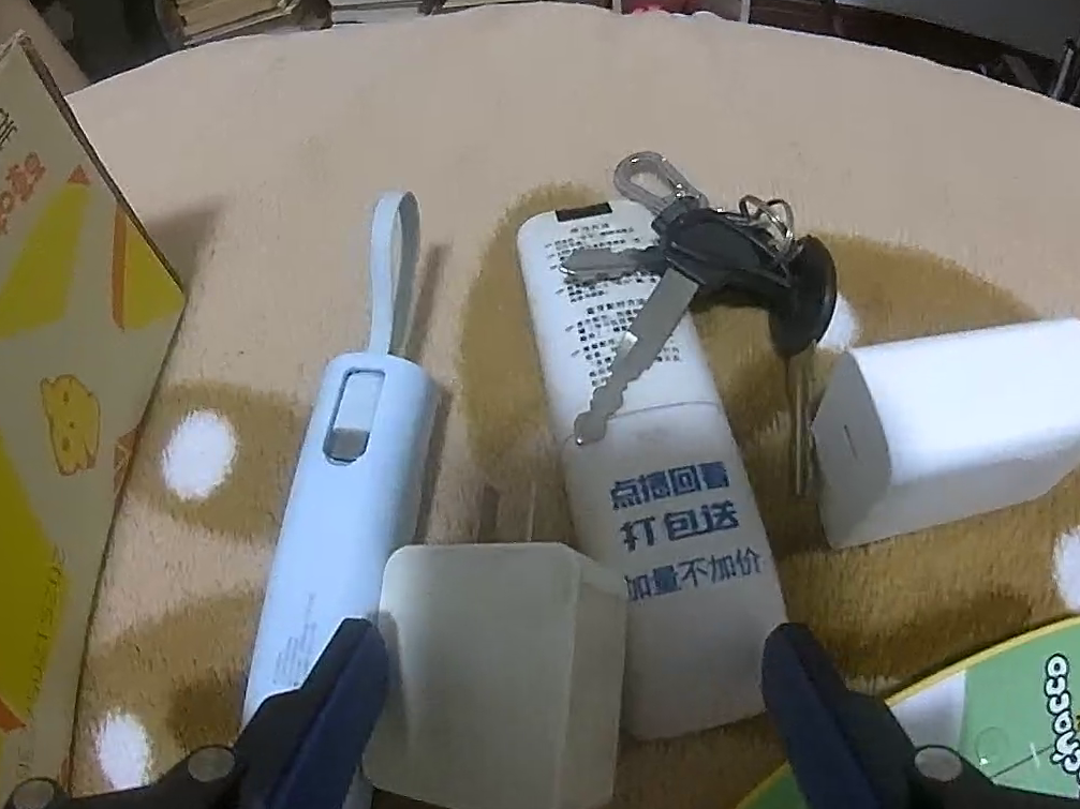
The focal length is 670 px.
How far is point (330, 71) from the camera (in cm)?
26.1
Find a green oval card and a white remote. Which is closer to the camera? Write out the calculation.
Green oval card: pixel (1073, 703), depth ≈ 11.3 cm
White remote: pixel (662, 499), depth ≈ 13.7 cm
Compare the depths: 11.3 < 13.7
Closer: green oval card
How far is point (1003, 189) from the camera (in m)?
0.199
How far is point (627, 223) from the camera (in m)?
0.179
